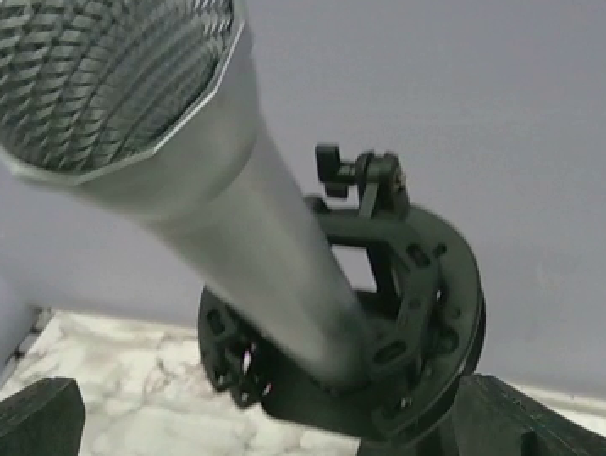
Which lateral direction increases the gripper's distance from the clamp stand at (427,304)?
left
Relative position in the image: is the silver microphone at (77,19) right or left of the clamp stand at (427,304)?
left
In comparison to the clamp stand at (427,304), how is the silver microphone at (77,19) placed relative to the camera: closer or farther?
closer
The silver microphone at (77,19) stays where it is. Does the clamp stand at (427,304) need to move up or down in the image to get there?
up
